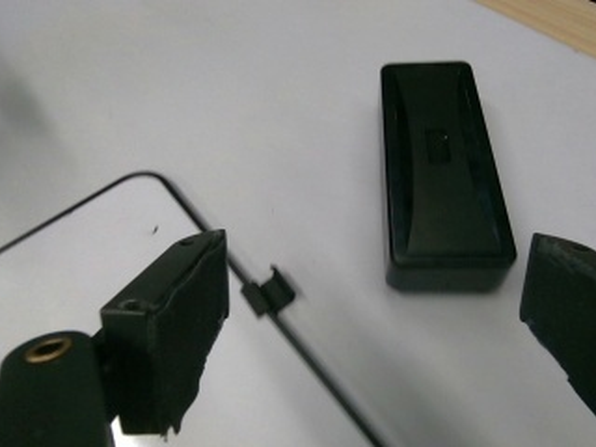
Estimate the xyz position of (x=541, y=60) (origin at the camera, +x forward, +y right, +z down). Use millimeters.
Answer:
(237, 151, -101)

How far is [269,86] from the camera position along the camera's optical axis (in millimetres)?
262

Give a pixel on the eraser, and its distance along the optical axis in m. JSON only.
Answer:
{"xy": [444, 172], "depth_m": 0.171}

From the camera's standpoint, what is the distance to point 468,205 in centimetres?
16.1

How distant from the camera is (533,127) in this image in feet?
0.688

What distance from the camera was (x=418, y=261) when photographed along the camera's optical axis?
6.02 inches

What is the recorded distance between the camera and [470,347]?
0.509 feet

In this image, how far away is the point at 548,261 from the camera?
0.083m

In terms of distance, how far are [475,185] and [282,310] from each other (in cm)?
9.8

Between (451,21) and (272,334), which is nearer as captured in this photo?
(272,334)

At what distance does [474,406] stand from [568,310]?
0.275 feet

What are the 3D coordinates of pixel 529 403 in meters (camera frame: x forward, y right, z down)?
(0.141, 0.085, 0.066)

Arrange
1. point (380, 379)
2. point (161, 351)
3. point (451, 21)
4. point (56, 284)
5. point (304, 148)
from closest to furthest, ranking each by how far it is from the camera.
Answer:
1. point (161, 351)
2. point (380, 379)
3. point (56, 284)
4. point (304, 148)
5. point (451, 21)

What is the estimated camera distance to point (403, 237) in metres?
0.158

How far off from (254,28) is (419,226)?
21.8 centimetres

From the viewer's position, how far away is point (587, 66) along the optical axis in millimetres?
228

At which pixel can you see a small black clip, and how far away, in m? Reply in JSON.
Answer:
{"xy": [267, 295], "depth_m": 0.179}

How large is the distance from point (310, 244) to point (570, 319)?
0.414 ft

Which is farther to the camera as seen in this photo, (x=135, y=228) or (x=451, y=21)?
(x=451, y=21)
